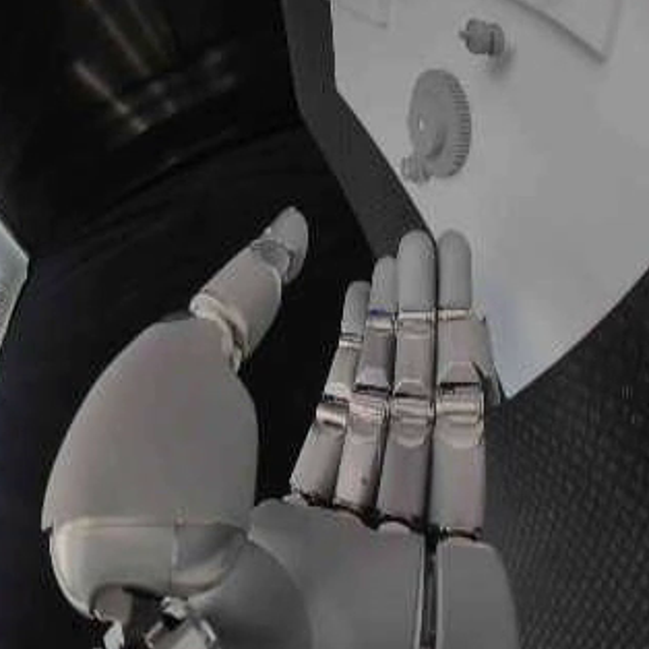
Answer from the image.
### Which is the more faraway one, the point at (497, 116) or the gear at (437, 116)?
gear at (437, 116)

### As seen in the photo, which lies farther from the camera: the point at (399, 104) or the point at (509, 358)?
point at (399, 104)

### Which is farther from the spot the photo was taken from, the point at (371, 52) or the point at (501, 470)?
point at (371, 52)

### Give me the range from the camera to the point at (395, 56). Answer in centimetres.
20.2

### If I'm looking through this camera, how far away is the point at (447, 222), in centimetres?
21.5

